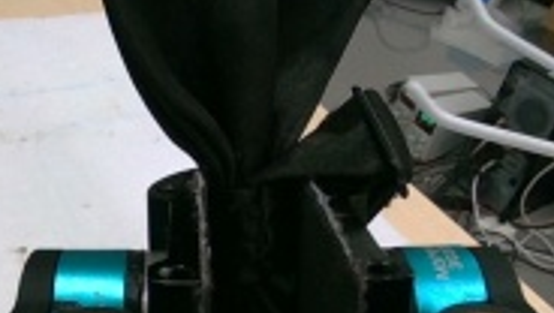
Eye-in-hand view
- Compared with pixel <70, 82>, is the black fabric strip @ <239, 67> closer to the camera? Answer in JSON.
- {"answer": true}
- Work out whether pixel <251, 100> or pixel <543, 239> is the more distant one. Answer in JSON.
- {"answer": "pixel <543, 239>"}
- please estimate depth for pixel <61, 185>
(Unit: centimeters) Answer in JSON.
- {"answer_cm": 42.9}
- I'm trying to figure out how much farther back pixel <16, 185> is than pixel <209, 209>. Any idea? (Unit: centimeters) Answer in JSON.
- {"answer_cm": 32.6}
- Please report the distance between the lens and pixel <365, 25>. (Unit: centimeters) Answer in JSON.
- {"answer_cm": 259.9}
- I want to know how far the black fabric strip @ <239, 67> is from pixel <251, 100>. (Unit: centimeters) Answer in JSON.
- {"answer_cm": 0.5}
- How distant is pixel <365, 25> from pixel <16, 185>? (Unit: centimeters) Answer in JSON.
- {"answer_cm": 229.6}
